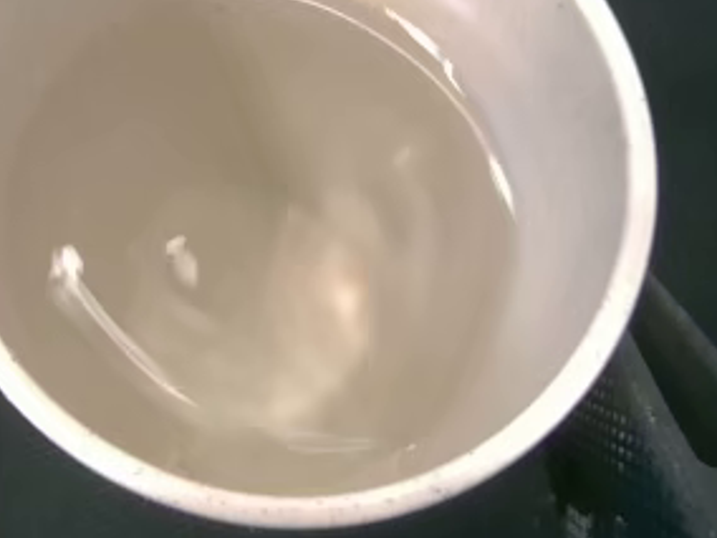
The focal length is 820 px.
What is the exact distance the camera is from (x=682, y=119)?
224 millimetres

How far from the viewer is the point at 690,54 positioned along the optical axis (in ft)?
0.75

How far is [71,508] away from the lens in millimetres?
170

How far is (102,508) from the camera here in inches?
6.73

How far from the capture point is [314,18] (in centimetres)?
11.6
